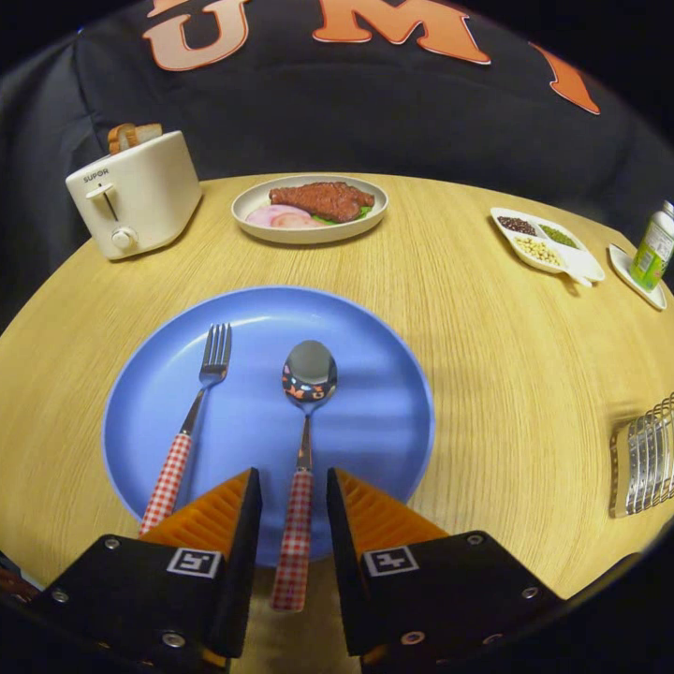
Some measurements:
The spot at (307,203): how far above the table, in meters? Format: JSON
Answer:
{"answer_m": 0.02}
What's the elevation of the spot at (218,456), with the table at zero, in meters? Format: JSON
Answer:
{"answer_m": 0.00}
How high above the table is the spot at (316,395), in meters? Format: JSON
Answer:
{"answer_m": 0.02}
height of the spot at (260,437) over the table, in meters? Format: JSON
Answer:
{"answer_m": 0.00}
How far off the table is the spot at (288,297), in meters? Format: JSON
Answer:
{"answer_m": 0.03}
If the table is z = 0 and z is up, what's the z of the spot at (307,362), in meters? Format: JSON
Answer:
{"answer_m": 0.03}
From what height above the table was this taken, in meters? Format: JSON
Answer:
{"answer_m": 0.20}
